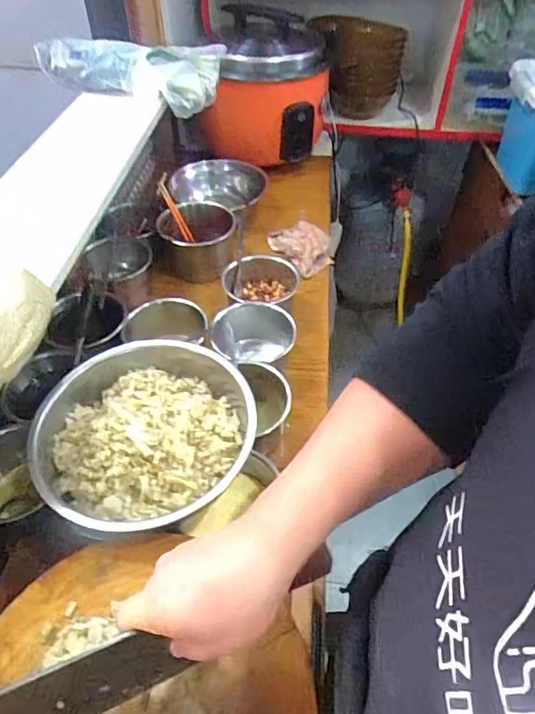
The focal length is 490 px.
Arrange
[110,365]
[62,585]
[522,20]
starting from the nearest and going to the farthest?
[62,585], [110,365], [522,20]

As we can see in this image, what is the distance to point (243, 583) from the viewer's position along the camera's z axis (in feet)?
1.073

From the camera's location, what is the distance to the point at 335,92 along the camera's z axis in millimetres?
1261

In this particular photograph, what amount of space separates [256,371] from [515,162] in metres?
0.886

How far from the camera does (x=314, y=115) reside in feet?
3.926

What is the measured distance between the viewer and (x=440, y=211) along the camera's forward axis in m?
1.662

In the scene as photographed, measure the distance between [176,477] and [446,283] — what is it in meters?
1.597

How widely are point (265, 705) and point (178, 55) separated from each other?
1004 mm

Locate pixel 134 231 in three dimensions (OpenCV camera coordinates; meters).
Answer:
(-0.269, -0.255, 0.986)

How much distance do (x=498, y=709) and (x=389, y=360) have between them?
1.798m

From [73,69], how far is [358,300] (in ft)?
3.911

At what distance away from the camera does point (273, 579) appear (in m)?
0.330

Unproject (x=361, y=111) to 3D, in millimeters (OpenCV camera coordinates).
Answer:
(265, -689, 1364)

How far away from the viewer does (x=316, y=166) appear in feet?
4.061

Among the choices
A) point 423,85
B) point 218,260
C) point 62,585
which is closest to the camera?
point 62,585

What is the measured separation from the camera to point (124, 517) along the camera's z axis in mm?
510

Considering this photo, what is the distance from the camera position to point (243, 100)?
3.593ft

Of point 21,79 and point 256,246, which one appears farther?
point 21,79

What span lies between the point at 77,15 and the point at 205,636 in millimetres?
1369

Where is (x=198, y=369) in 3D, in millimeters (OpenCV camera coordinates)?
(-91, 17, 636)

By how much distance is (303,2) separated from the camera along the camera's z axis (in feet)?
4.073

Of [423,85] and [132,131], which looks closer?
[132,131]
